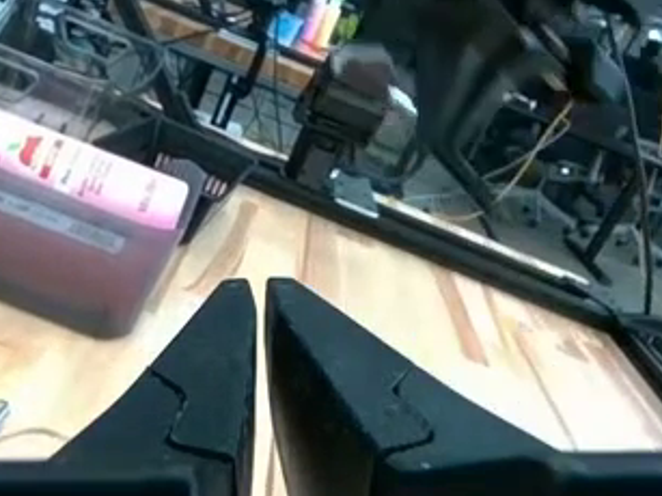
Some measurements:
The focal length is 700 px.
Query: Tell me how far into the scene the spot at column 425, row 93 sits, measured from the camera. [metres] Return JSON.
Result: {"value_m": 0.388}
Query: Tell me how far into the scene the spot at column 192, row 335 sits, measured from the camera. [metres] Return JSON.
Result: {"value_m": 0.084}
Query: Tell me how far into the scene the spot at column 236, row 193 sits, measured from the camera. [metres] Return JSON.
Result: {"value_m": 0.716}
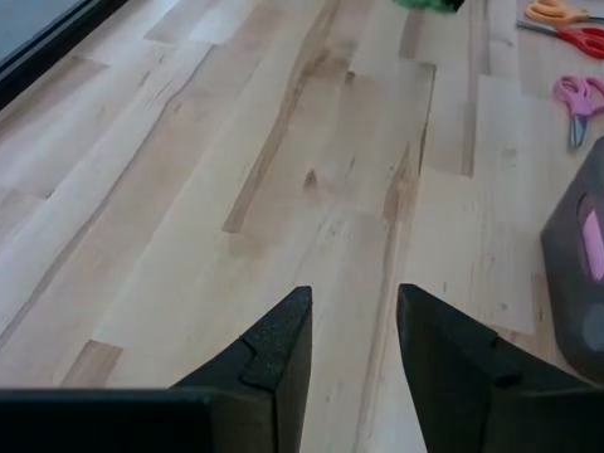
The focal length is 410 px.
Query: Tell me how far into the scene the spot at column 507, row 213 sits, measured from the camera. [metres] Return JSON.
Result: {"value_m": 0.311}
Query: Tell me how far into the scene the spot at column 402, row 43 sits, measured from the camera. [metres] Return JSON.
Result: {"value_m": 0.448}
Query: Tell me how far into the scene the spot at column 441, row 286 sits, measured from the camera. [metres] Return JSON.
Result: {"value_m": 0.273}
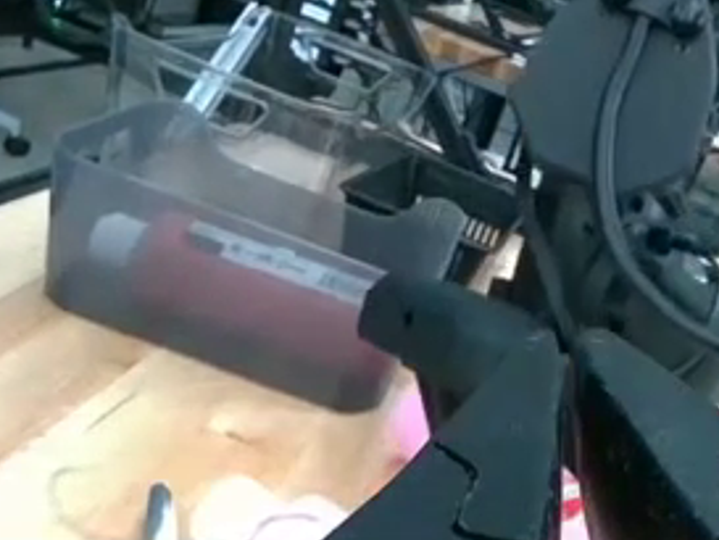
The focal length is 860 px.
Query: Tell me how far into the scene the spot at column 75, row 530 sits, measured from the camera. [metres] Return JSON.
Result: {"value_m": 0.324}
Query: Tell me how far into the scene the spot at column 259, row 335 sits, measured from the camera. [metres] Return JSON.
Result: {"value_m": 0.420}
Query: Tell me how far into the scene the spot at column 214, row 346 sits, measured from the camera. [metres] Return JSON.
Result: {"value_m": 0.426}
